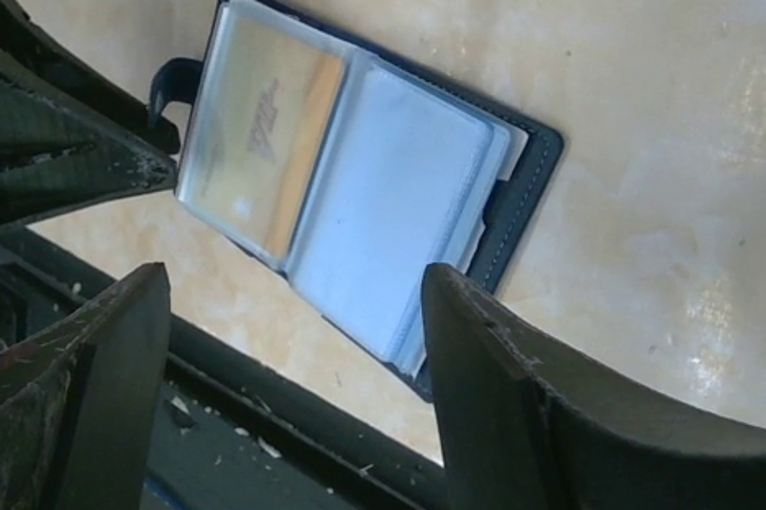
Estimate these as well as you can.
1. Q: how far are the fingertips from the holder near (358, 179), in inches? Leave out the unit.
4.3
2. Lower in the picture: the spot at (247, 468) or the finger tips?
the spot at (247, 468)
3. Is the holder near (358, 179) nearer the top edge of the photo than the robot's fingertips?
yes
